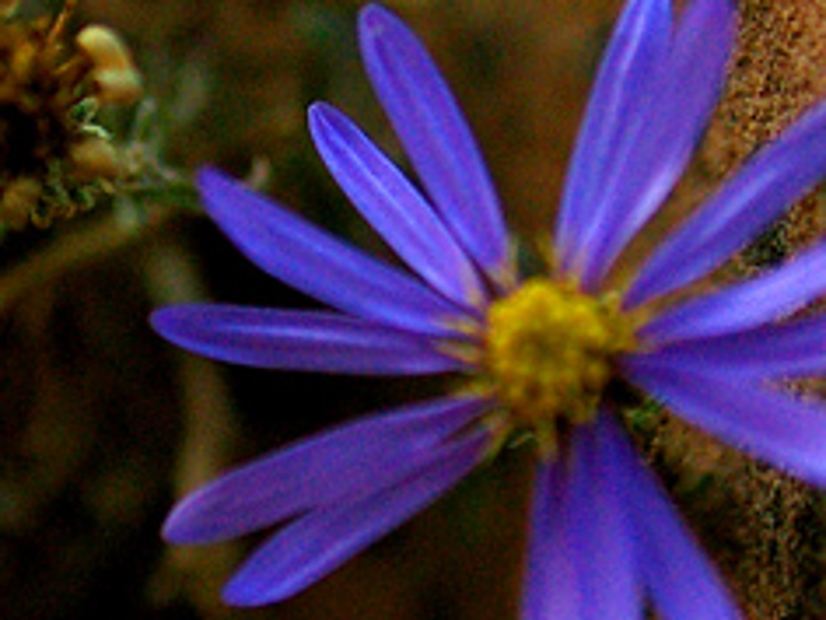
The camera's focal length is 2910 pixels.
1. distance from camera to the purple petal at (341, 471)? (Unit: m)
~0.124 m
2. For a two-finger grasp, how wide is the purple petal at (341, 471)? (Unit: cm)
~0.3 cm
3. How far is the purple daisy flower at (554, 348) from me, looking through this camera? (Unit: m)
~0.120 m
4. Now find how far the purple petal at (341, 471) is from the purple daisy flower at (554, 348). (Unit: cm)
~1.1 cm
